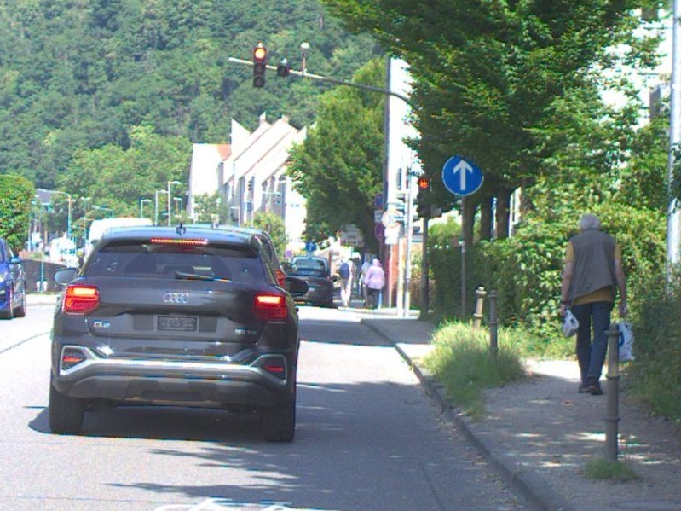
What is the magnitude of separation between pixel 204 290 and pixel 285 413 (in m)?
1.18

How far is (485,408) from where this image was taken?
23984mm

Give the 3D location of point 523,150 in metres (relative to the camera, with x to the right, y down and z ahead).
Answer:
(2.37, -1.35, 38.06)

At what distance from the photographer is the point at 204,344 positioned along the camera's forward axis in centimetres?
2013

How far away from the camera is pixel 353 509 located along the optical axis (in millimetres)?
15580

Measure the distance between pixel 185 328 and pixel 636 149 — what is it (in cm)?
1748

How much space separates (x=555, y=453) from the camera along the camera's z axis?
19161 millimetres

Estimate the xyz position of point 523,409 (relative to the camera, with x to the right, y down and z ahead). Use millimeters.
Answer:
(1473, 1228, 23615)

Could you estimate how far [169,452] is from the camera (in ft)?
61.7

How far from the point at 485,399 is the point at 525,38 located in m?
13.2

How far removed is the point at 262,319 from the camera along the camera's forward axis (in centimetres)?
2024

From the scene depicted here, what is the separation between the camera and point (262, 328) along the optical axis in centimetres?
2022

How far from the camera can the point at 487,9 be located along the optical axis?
37449 millimetres

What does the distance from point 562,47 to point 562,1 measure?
0.66m

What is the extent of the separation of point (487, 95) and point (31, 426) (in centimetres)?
1786

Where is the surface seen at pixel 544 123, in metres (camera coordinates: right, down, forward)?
(2.61, -1.69, 37.64)

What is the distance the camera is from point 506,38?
3711cm
